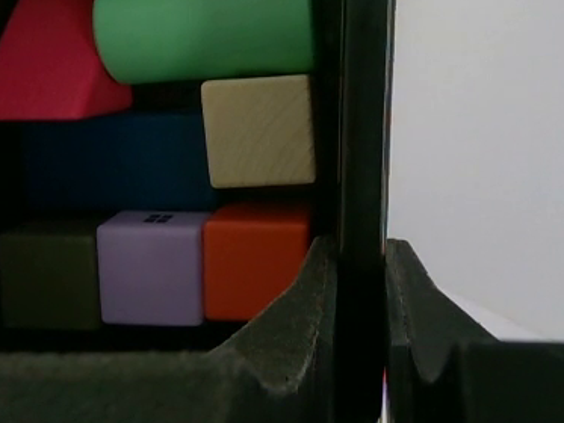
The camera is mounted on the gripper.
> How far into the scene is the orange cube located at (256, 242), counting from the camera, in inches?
About 6.6in.
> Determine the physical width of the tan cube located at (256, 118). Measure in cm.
Approximately 2.9cm.
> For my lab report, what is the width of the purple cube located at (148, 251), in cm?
Somewhere near 3.0cm.
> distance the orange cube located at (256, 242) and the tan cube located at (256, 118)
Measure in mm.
~35mm
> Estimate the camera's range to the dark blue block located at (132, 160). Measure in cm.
It's roughly 18.2cm from the lens.
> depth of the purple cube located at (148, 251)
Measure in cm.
Approximately 16.9cm.
